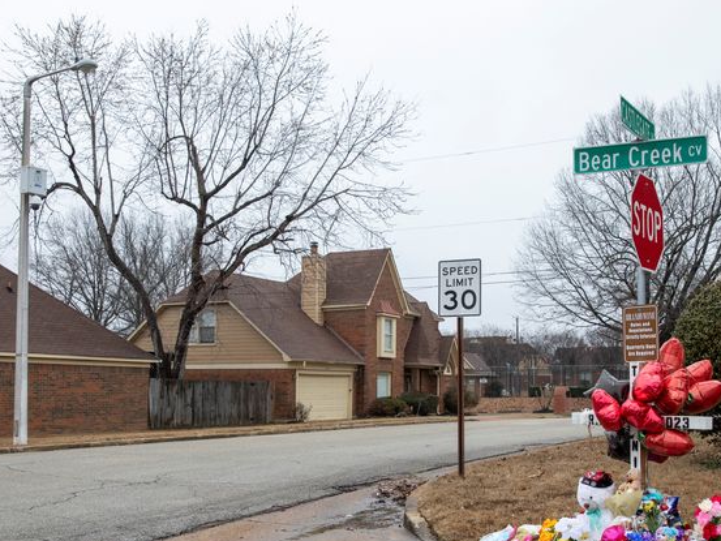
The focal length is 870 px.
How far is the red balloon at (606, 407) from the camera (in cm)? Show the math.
Edges: (602, 389), (612, 431)
Physical span ≈ 32.9 cm
Span in the image = sqrt((612 - 602)^2 + (431 - 389)^2) = 43 px
Depth = focal length * physical span / span in the image = 870 * 32.9 / 43 = 665.7 cm
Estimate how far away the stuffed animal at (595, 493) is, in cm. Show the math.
Edges: (596, 469), (596, 509)
Physical span ≈ 29.8 cm
Span in the image = 509 - 469 = 40 px
Depth = focal length * physical span / span in the image = 870 * 29.8 / 40 = 648.1 cm
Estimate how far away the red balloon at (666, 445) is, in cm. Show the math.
Edges: (645, 446), (693, 441)
Physical span ≈ 35.6 cm
Span in the image = sqrt((693 - 645)^2 + (446 - 441)^2) = 48 px
Depth = focal length * physical span / span in the image = 870 * 35.6 / 48 = 645.2 cm
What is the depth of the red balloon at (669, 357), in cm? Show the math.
Edges: (671, 337), (671, 372)
Physical span ≈ 27.7 cm
Span in the image = 372 - 337 = 35 px
Depth = focal length * physical span / span in the image = 870 * 27.7 / 35 = 688.5 cm
